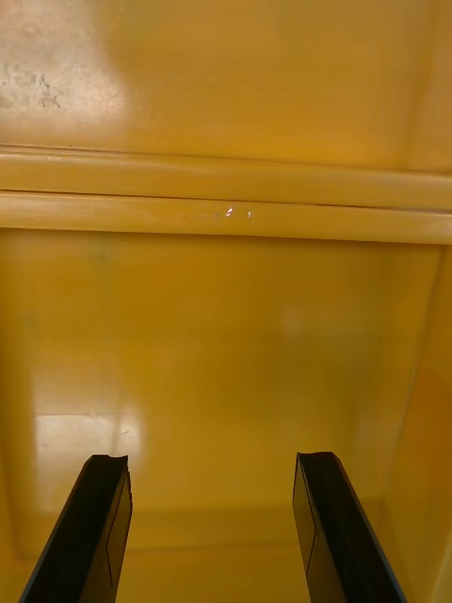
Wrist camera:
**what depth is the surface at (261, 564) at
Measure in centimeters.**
About 30.3 centimeters

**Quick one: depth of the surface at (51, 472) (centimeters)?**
About 27.1 centimeters

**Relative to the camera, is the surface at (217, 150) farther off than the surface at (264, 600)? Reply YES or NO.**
NO

